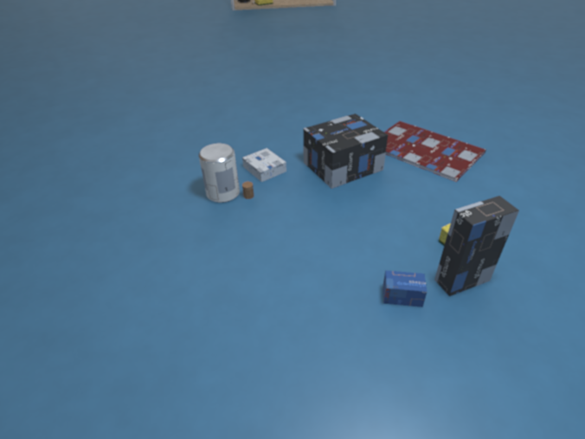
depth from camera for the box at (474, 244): Maybe 61.0cm.
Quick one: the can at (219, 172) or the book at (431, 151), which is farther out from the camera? My answer is the book.
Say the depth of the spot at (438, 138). 106.2cm from the camera.
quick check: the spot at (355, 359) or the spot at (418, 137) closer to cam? Pretty sure it's the spot at (355, 359).
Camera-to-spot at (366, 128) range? Looks like 93.4cm.
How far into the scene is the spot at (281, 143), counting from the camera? The spot at (281, 143) sits about 108.4cm away.
